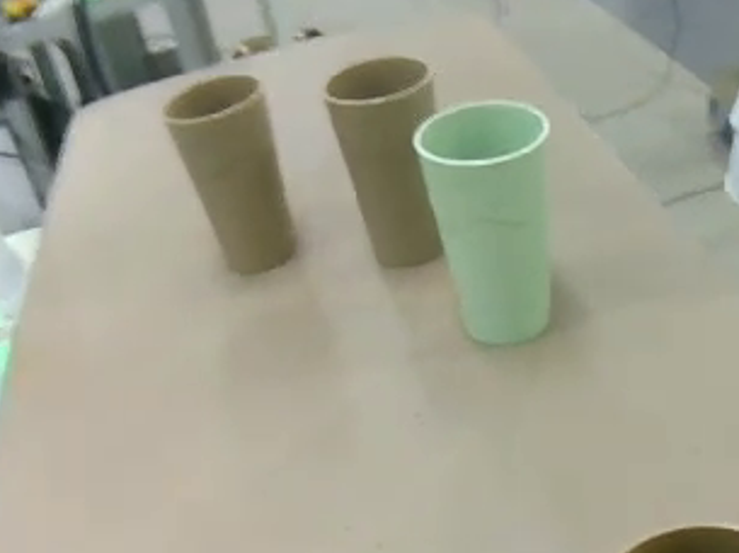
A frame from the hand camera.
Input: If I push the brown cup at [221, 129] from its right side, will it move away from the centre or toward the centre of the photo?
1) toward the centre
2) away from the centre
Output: 2
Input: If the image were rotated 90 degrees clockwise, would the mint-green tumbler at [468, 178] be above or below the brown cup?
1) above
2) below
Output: 2
